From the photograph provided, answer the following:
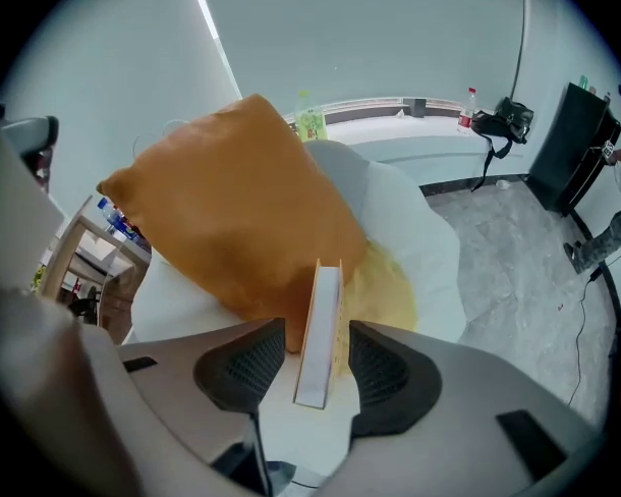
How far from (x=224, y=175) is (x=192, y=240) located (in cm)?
10.5

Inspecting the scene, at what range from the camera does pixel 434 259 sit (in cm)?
36.9

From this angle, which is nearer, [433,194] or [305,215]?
[305,215]

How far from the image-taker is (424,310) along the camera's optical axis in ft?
1.101

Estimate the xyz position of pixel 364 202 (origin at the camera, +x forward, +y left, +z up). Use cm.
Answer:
(45.0, -16.8, 14.3)

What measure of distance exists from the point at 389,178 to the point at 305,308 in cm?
45.1

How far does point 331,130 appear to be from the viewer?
0.589 meters

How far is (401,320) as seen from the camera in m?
0.336

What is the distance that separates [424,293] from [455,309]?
0.114 m

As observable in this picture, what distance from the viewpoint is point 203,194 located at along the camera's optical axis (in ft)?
0.615

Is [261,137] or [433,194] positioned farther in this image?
[433,194]

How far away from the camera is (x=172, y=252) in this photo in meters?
0.183

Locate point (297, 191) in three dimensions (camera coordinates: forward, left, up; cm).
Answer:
(27.9, 2.4, 10.6)

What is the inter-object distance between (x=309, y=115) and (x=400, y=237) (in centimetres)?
48.0

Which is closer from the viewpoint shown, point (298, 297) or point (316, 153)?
point (298, 297)

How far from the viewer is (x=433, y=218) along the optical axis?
398 mm

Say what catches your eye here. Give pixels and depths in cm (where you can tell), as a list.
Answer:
- orange cushion (233, 204): 21.3 cm
- white sofa (417, 225): 40.5 cm
- book (322, 294)

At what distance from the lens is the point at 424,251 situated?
38.4cm
